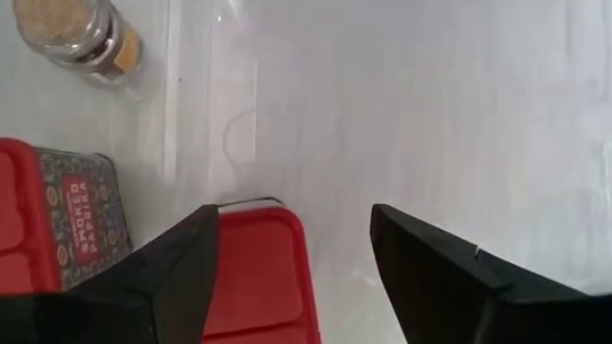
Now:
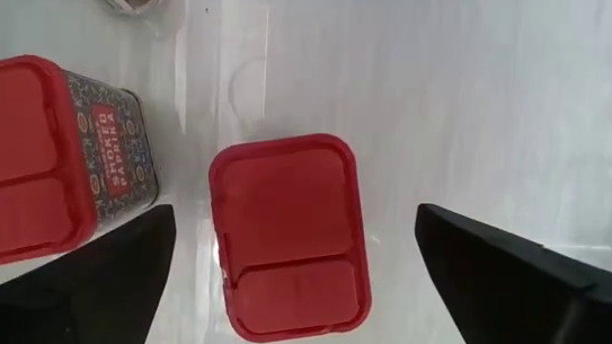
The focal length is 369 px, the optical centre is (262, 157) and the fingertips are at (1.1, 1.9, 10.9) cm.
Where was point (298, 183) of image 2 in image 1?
[250, 253]
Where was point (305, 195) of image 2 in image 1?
[257, 265]
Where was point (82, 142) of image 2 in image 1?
[51, 215]
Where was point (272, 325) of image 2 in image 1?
out of view
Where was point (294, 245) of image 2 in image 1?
[247, 313]
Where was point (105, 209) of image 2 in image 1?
[72, 278]
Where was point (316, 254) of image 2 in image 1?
[267, 321]
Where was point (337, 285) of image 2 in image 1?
out of view
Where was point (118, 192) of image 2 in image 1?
[87, 259]
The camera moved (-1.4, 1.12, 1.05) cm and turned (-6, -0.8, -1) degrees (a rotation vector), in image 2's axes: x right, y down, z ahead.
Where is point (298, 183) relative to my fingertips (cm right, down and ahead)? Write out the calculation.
Same point in image 1: (250, 253)
Lens distortion: small
With the camera's turn undone = (250, 253) rotated by (6, 0.8, 1) degrees = (254, 212)
Shift in x = 254 - 298 = -44 px
Pixels from centre = 254 - 262 = -8 px
Depth = (focal length * move right - pixels from centre * move ahead) / shift = (369 * (-1.4) - (-8) * 1.05) / (-44) = (-516.6 - (-8.4)) / (-44) = -508.2 / (-44) = 11.5 cm
Right of the camera = (x - centre x) * depth / focal length = (298 - 262) * 11.5 / 369 = 1.1 cm
Down from the camera = (y - centre y) * depth / focal length = (183 - 157) * 11.5 / 369 = 0.8 cm
Offset = (right, down, depth) - fingertips = (1.1, 0.8, 11.5) - (1.1, 1.9, 10.9) = (0.0, -1.1, 0.6) cm
Would closing now pinch that exact spot? maybe
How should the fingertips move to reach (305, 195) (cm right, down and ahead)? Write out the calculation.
Same point in image 1: (257, 265)
Lens distortion: small
With the camera's turn undone = (257, 265) rotated by (6, 0.8, 1) degrees = (261, 224)
Shift in x = 261 - 305 = -44 px
Pixels from centre = 261 - 262 = -1 px
Depth = (focal length * move right - pixels from centre * move ahead) / shift = (369 * (-1.4) - (-1) * 1.05) / (-44) = (-516.6 - (-1.05)) / (-44) = -515.55 / (-44) = 11.7 cm
Right of the camera = (x - centre x) * depth / focal length = (305 - 262) * 11.7 / 369 = 1.4 cm
Down from the camera = (y - centre y) * depth / focal length = (195 - 157) * 11.7 / 369 = 1.2 cm
Offset = (right, down, depth) - fingertips = (1.4, 1.2, 11.7) - (1.1, 1.9, 10.9) = (0.3, -0.7, 0.8) cm
Would closing now pinch that exact spot? maybe
